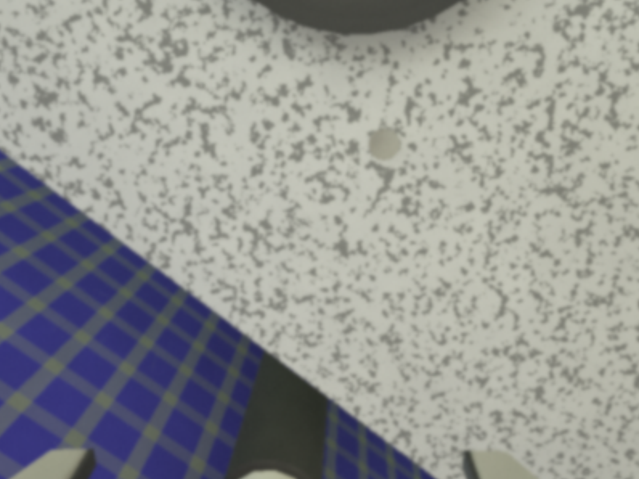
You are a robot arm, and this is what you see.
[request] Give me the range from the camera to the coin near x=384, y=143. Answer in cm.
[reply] approx. 37.8 cm
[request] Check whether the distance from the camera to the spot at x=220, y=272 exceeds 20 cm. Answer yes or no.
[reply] yes
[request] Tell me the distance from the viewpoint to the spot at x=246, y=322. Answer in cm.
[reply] approx. 43.1 cm
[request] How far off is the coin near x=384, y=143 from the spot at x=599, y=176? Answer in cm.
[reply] approx. 15.4 cm
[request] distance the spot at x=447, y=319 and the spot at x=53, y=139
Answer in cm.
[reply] approx. 32.8 cm
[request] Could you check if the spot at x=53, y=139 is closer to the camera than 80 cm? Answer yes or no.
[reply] yes
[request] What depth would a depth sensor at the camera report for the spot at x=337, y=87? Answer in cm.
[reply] approx. 37.0 cm
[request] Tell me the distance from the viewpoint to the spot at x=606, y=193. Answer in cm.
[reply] approx. 38.1 cm
